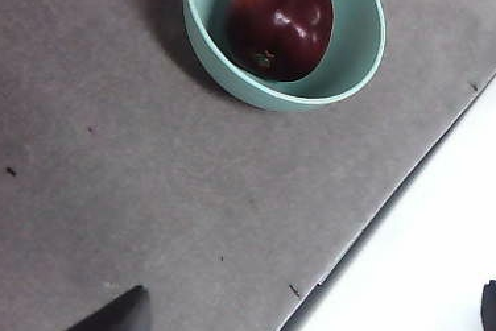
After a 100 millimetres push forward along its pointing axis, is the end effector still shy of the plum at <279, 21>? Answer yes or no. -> yes
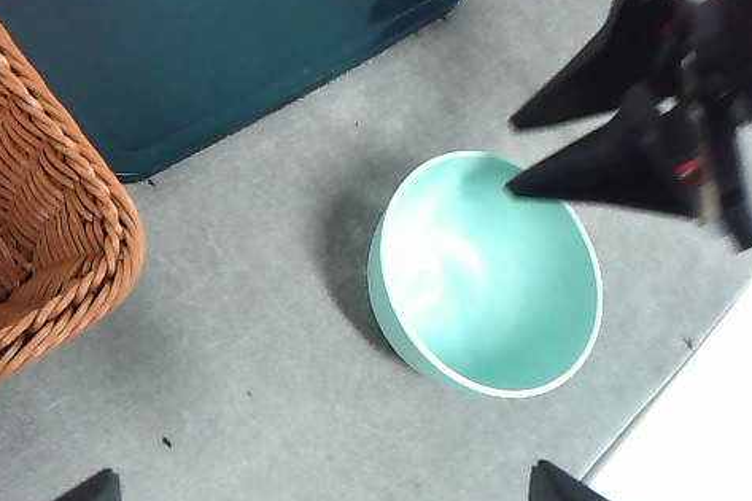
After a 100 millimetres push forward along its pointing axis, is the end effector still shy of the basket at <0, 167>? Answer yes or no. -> yes
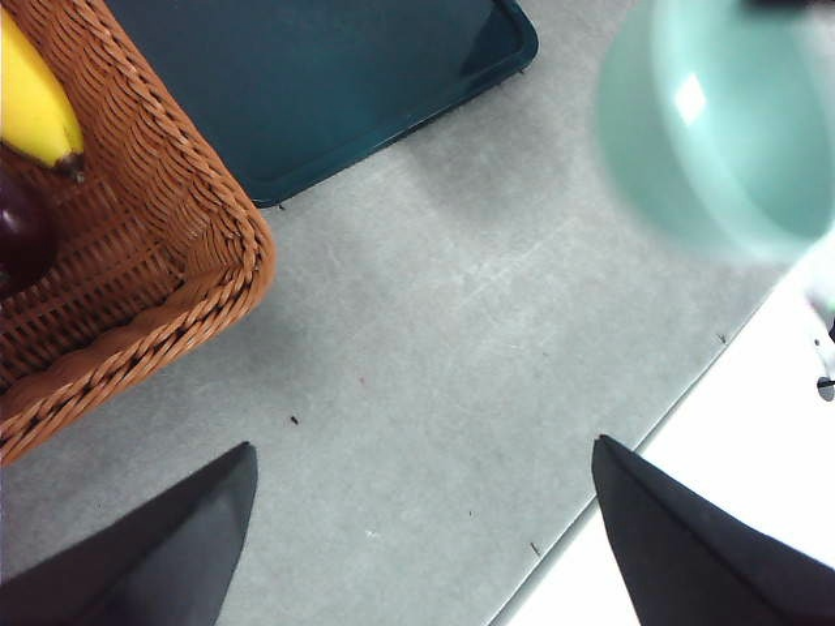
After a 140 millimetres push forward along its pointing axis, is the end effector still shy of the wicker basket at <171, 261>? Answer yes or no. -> yes
